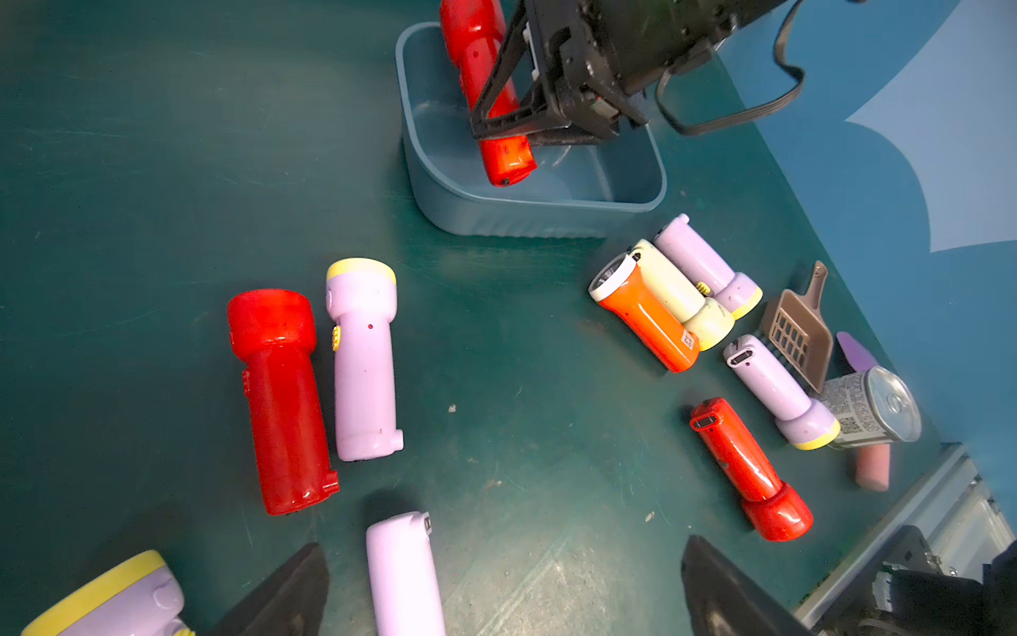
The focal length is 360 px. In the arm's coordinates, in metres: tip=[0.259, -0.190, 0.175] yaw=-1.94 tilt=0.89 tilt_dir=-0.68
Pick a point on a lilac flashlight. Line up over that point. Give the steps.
Lilac flashlight: at (404, 573)
Spot straight below the gripper: (417, 499)
Gap right in the image ≈ -0.008 m
Gap up in the image ≈ -0.032 m
Image right, in the arm's axes = (cos(yaw), sin(yaw)) = (cos(-1.94), sin(-1.94)) = (-0.361, -0.933)
Image up, in the arm's axes = (-sin(yaw), cos(yaw)) = (0.933, -0.361)
Move = gap right * image right + gap up * image up = -0.008 * (-0.361, -0.933) + (-0.032) * (0.933, -0.361) = (-0.027, 0.019) m
New position = tip + move = (0.259, -0.190) + (-0.027, 0.019) = (0.232, -0.171) m
Length of the move = sqrt((-0.027)^2 + 0.019^2) = 0.033 m
Lined up before moving (within 0.02 m)? 0.033 >= 0.02, so no
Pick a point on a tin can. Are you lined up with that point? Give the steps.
Tin can: at (875, 404)
Spot straight below the gripper: (417, 499)
Gap right in the image ≈ 0.419 m
Gap up in the image ≈ 0.075 m
Image right, in the arm's axes = (cos(yaw), sin(yaw)) = (cos(-1.94), sin(-1.94)) = (-0.361, -0.933)
Image up, in the arm's axes = (-sin(yaw), cos(yaw)) = (0.933, -0.361)
Move = gap right * image right + gap up * image up = 0.419 * (-0.361, -0.933) + 0.075 * (0.933, -0.361) = (-0.081, -0.418) m
New position = tip + move = (0.259, -0.190) + (-0.081, -0.418) = (0.178, -0.608) m
Length of the move = sqrt((-0.081)^2 + (-0.418)^2) = 0.426 m
Lined up (within 0.02 m)? 0.426 >= 0.02, so no
